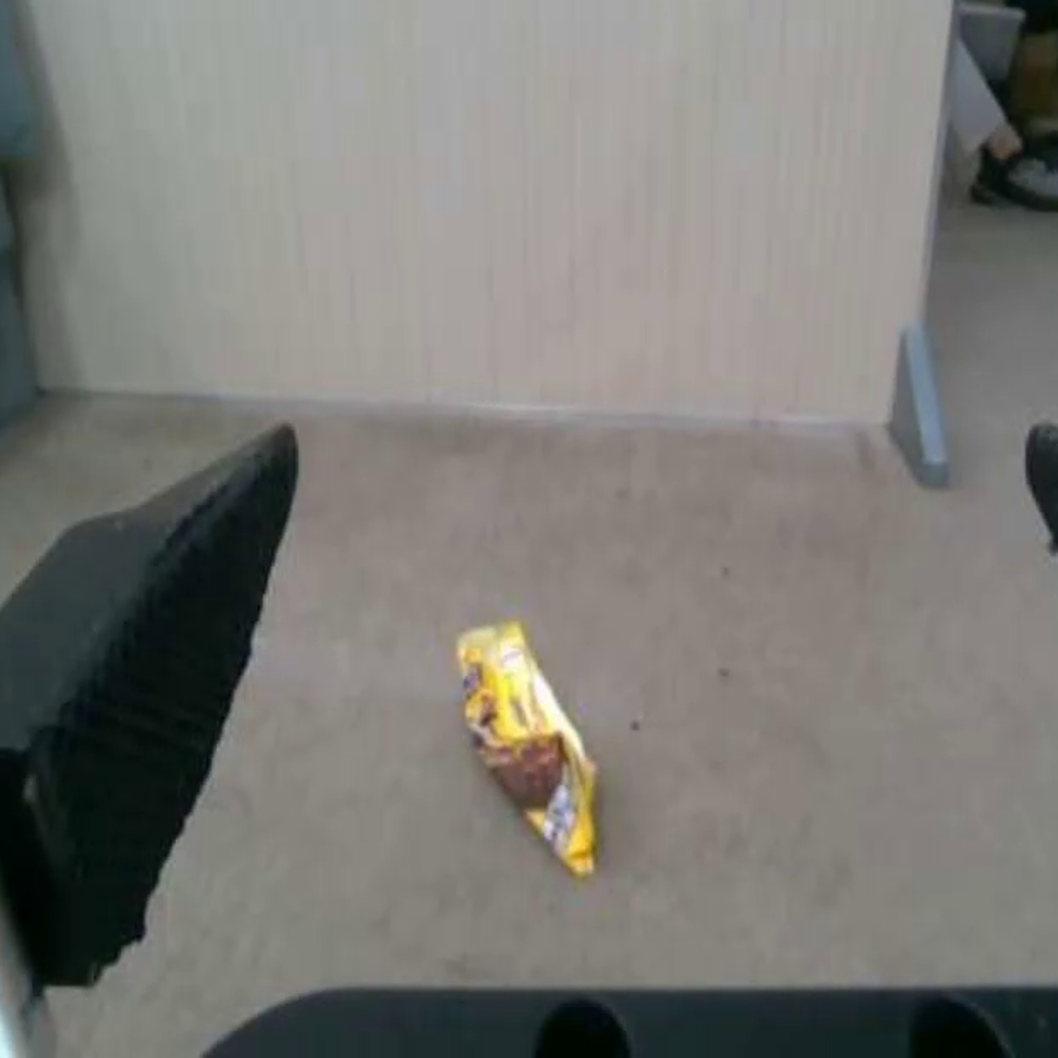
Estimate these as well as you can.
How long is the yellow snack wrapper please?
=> approx. 0.19 m
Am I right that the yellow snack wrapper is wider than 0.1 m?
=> no
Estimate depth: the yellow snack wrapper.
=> approx. 0.64 m
